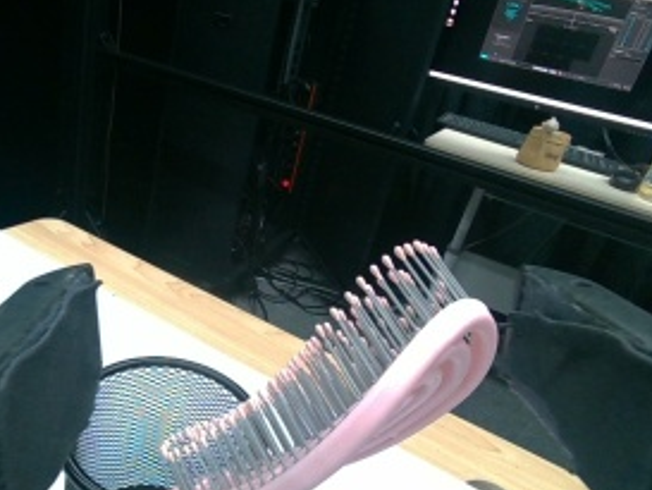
Q1. Would you say the cup located at [146, 450] is behind the hairbrush located at [349, 390], depth-wise, from the camera's view?
a. Yes
b. No
A1. a

Q2. Under 2 m from the camera, pixel [134, 68]?
a. No
b. Yes
A2. b

Q3. Does the gap between the lens and pixel [361, 249] exceed 3.7 m?
a. No
b. Yes
A3. a

Q4. From the camera's point of view, is pixel [571, 170] or pixel [201, 147] farther away?
a. pixel [571, 170]
b. pixel [201, 147]
A4. b

Q5. depth of pixel [65, 147]
a. 1.29 m
b. 0.70 m
c. 0.38 m
A5. a

Q6. What depth would a depth sensor at the camera report for pixel [249, 280]?
a. 1.20 m
b. 1.78 m
A6. b

Q7. How distant is the hairbrush located at [349, 390] from the cup located at [146, 450]?
a. 0.08 m
b. 0.18 m
A7. b

Q8. Pixel [137, 469] is how far from the camera?
a. 0.03 m
b. 0.26 m
c. 0.12 m
d. 0.06 m
A8. b

